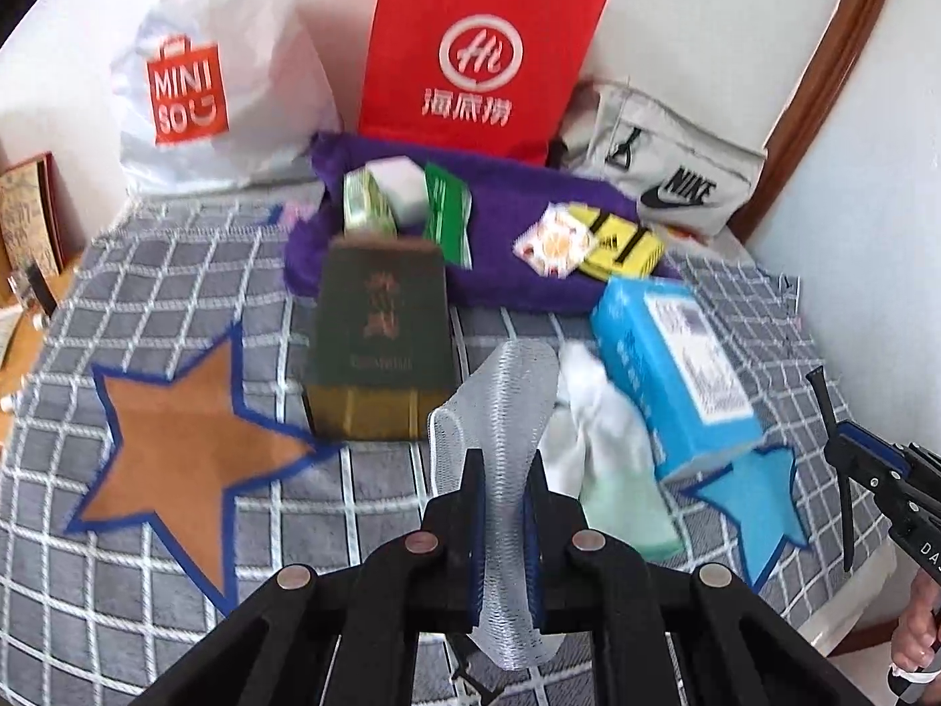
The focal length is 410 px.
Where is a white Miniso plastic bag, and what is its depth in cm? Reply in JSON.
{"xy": [213, 59], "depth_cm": 20.0}
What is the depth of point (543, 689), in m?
0.171
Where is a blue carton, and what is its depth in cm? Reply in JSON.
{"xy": [668, 361], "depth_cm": 27.2}
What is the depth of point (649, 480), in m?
0.254
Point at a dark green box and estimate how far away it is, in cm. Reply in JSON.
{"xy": [380, 340], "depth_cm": 20.8}
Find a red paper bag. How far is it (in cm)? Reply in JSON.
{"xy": [480, 47], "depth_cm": 32.9}
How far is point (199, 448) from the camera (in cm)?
19.4
